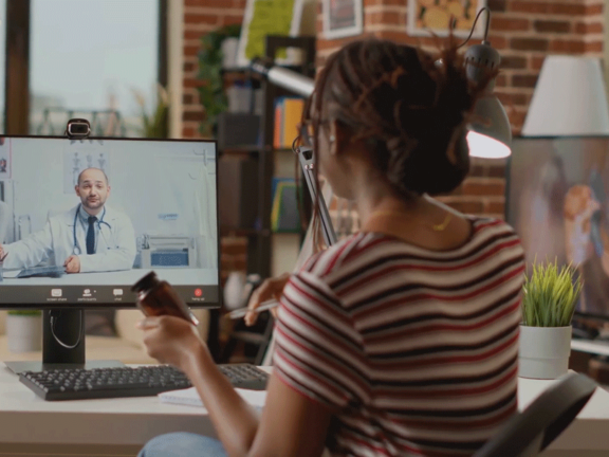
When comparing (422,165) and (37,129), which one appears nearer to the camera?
(422,165)

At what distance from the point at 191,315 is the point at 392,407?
15.6 inches

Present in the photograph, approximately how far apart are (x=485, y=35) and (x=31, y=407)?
1.12 metres

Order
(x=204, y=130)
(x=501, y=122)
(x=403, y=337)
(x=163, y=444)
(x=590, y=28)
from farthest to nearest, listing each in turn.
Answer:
(x=204, y=130) > (x=590, y=28) > (x=501, y=122) > (x=163, y=444) > (x=403, y=337)

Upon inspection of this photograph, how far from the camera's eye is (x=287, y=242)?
475cm

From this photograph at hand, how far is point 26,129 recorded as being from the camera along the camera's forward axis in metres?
5.37

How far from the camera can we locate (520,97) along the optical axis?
12.9 ft

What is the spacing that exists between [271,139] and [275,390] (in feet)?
11.3

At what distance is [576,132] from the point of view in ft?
11.7

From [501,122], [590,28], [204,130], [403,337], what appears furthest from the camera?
[204,130]

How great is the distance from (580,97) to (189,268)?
2.23 metres

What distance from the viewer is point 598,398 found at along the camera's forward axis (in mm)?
1629

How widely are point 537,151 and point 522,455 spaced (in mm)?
2710

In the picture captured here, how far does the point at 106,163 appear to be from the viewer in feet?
5.95

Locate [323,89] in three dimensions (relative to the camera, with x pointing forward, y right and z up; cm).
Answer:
(110, 2, 16)

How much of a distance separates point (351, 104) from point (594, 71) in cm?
278

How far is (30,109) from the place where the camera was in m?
5.40

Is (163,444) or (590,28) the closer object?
(163,444)

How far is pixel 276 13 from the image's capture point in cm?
481

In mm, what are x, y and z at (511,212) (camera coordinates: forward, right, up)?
(3690, 788, 62)

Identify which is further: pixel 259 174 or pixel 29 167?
pixel 259 174

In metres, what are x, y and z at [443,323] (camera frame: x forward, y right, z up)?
(1.05, 0.15, -0.10)

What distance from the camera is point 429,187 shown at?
3.65ft
